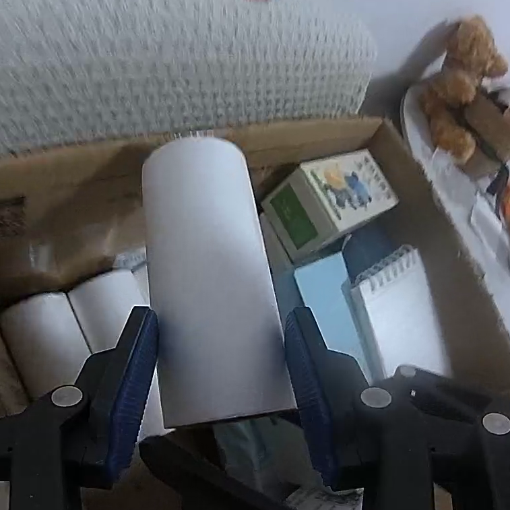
Operator: Does the white cardboard roll near column 222, row 365 appear to the left or to the right of the brown cardboard box near column 73, row 201 in the frame?
Robot: right
Operator: Which vertical direction in the image is the white cardboard roll near column 222, row 365 from the brown cardboard box near column 73, row 201? Answer up or down.
Robot: down
Operator: Does the white cardboard roll near column 222, row 365 come in wider than 6 cm?
Robot: No.
